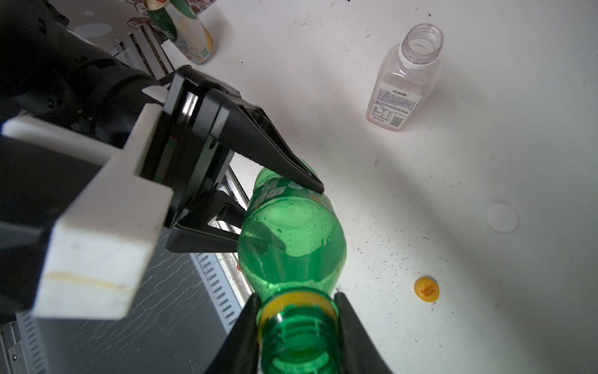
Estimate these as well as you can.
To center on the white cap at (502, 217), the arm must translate right.
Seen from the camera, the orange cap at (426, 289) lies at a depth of 30.2 cm.
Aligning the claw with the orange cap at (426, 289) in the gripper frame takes 18.4 cm right and 17.3 cm down.
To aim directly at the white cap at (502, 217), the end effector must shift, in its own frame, down.
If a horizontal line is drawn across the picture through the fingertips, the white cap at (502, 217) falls above it.
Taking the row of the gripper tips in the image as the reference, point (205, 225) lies above it.
